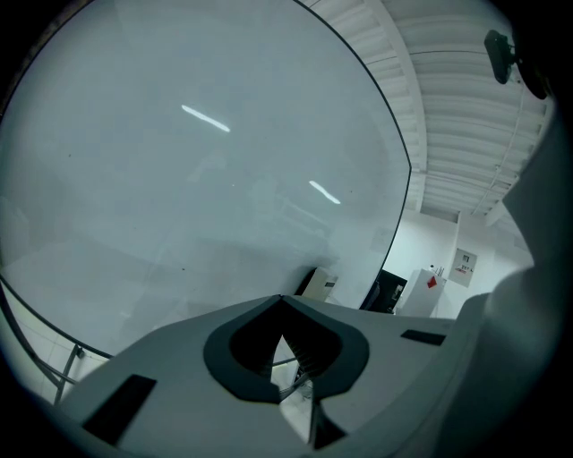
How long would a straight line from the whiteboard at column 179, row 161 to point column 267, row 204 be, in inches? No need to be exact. 5 in.
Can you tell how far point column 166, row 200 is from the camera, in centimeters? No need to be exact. 12 cm.
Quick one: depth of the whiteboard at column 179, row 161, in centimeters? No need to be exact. 12 cm.
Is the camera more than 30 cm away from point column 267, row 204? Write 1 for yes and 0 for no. 0
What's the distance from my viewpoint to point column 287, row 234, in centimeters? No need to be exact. 20 cm.
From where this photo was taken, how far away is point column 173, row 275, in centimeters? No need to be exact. 14 cm.
